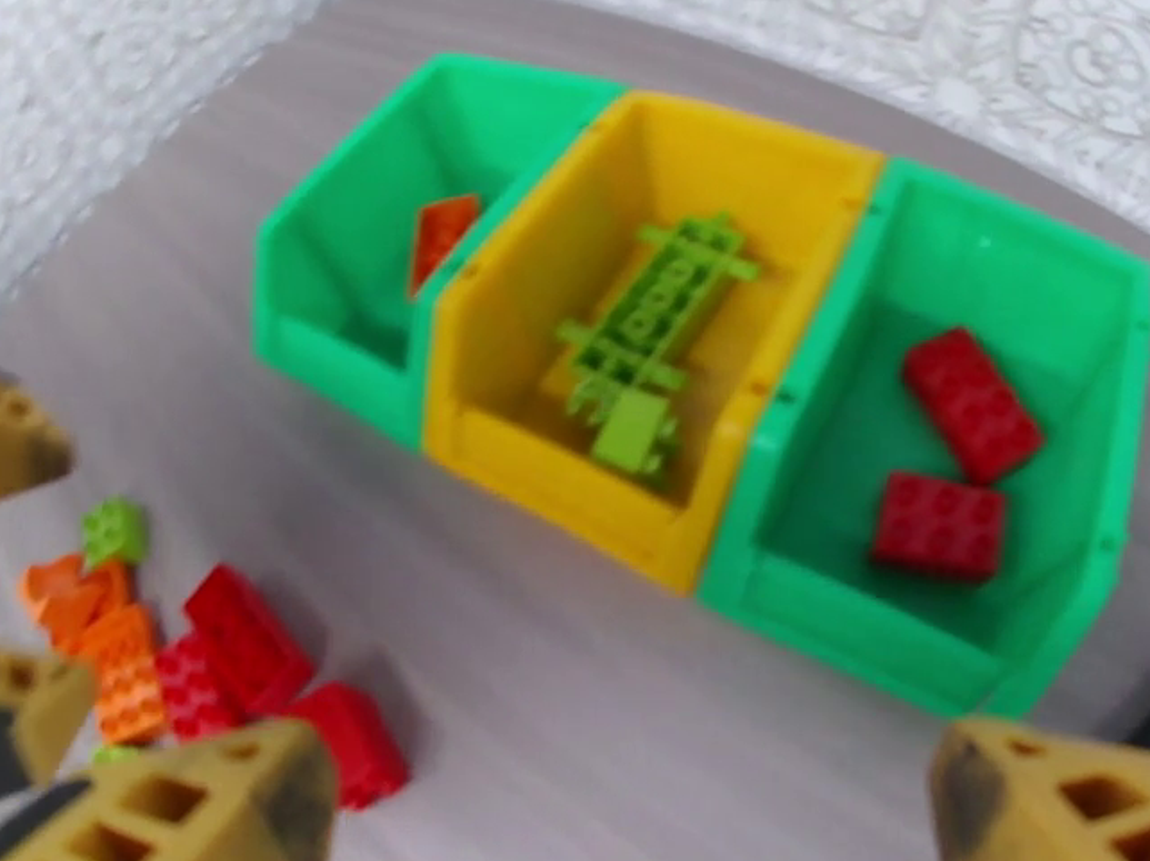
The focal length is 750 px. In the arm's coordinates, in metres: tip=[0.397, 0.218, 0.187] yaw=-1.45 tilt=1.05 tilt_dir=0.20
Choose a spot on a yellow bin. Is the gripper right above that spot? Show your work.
Yellow bin: pixel (658, 161)
Where the gripper would land: (715, 805)
Error right in the picture ≈ -0.011 m
Error up in the picture ≈ 0.267 m
Picture right, in the arm's axes = (cos(yaw), sin(yaw)) = (cos(-1.45), sin(-1.45)) = (0.121, -0.993)
Picture up, in the arm's axes = (-sin(yaw), cos(yaw)) = (0.993, 0.121)
Move = error right × picture right + error up × picture up = -0.011 × (0.121, -0.993) + 0.267 × (0.993, 0.121) = (0.264, 0.043) m
Goal = tip + move = (0.397, 0.218) + (0.264, 0.043) = (0.661, 0.261) m
Length of the move = √(0.264² + 0.043²) = 0.267 m
Lined up (within 0.02 m)? 0.267 ≥ 0.02, so no
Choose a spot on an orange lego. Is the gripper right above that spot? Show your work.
Orange lego: pixel (445, 221)
Where the gripper would land: (715, 805)
Error right in the picture ≈ -0.123 m
Error up in the picture ≈ 0.268 m
Picture right, in the arm's axes = (cos(yaw), sin(yaw)) = (cos(-1.45), sin(-1.45)) = (0.121, -0.993)
Picture up, in the arm's axes = (-sin(yaw), cos(yaw)) = (0.993, 0.121)
Move = error right × picture right + error up × picture up = -0.123 × (0.121, -0.993) + 0.268 × (0.993, 0.121) = (0.251, 0.155) m
Goal = tip + move = (0.397, 0.218) + (0.251, 0.155) = (0.648, 0.373) m
Length of the move = √(0.251² + 0.155²) = 0.295 m
Lined up (within 0.02 m)? 0.295 ≥ 0.02, so no
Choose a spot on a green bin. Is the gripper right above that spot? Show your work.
Green bin: pixel (943, 255)
Where the gripper would land: (715, 805)
Error right in the picture ≈ 0.107 m
Error up in the picture ≈ 0.199 m
Picture right, in the arm's axes = (cos(yaw), sin(yaw)) = (cos(-1.45), sin(-1.45)) = (0.121, -0.993)
Picture up, in the arm's axes = (-sin(yaw), cos(yaw)) = (0.993, 0.121)
Move = error right × picture right + error up × picture up = 0.107 × (0.121, -0.993) + 0.199 × (0.993, 0.121) = (0.211, -0.082) m
Goal = tip + move = (0.397, 0.218) + (0.211, -0.082) = (0.608, 0.136) m
Length of the move = √(0.211² + (-0.082)²) = 0.226 m
Lined up (within 0.02 m)? 0.226 ≥ 0.02, so no
